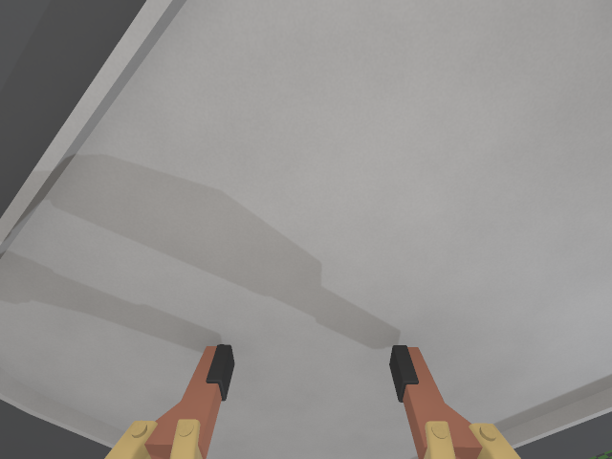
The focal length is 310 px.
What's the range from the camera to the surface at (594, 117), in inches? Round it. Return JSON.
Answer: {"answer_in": 3}
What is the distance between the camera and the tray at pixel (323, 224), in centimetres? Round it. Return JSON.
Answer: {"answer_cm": 10}
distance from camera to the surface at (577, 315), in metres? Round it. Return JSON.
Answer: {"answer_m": 0.13}
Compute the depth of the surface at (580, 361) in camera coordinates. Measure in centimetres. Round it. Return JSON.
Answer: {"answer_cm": 14}
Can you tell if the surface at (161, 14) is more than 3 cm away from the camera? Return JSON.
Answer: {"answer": true}
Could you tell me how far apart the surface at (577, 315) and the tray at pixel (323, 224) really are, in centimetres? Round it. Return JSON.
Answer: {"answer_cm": 11}
